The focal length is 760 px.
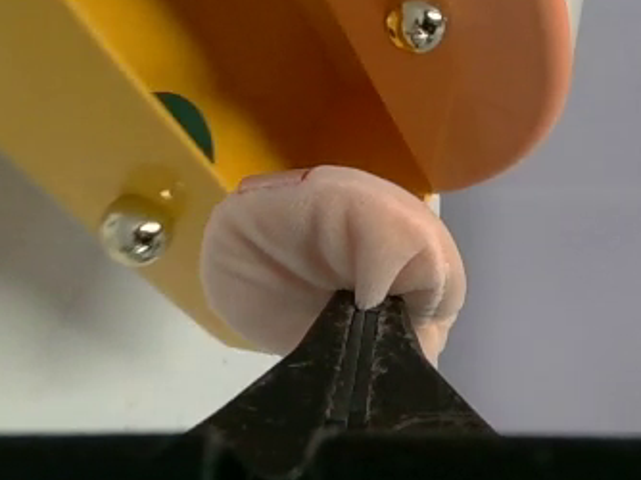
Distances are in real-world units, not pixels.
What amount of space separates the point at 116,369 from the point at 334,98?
0.187 meters

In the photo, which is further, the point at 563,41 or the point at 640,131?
the point at 640,131

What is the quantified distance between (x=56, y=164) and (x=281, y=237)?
12.7 cm

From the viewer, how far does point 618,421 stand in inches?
28.00

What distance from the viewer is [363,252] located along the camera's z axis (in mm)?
138

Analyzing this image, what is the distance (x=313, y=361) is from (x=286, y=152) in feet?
0.874

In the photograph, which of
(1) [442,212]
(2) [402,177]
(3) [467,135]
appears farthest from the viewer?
(1) [442,212]

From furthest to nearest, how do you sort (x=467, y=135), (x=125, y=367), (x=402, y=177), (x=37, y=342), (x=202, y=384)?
(x=202, y=384) > (x=125, y=367) > (x=37, y=342) > (x=402, y=177) > (x=467, y=135)

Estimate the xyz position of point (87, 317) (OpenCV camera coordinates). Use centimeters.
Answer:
(-11.9, 4.0, 40.3)

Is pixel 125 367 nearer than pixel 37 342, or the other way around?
pixel 37 342

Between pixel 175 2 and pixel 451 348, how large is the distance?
0.582 meters

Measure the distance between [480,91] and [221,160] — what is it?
11.9cm

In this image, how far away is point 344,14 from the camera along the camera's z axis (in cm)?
26.7

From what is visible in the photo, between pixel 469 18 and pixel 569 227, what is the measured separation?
53.3 centimetres

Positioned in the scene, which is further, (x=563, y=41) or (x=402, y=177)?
(x=402, y=177)

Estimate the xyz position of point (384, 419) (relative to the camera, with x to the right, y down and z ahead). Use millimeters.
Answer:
(7, 20, 84)

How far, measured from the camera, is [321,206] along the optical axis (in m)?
0.139

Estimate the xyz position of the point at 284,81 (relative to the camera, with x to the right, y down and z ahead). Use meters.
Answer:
(-0.016, -0.074, 0.356)

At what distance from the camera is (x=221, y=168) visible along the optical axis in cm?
33.5

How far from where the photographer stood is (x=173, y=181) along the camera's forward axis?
0.232 m

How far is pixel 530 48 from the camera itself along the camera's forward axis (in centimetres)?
25.4

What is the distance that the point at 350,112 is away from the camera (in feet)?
1.230

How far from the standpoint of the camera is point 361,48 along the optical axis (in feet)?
0.915
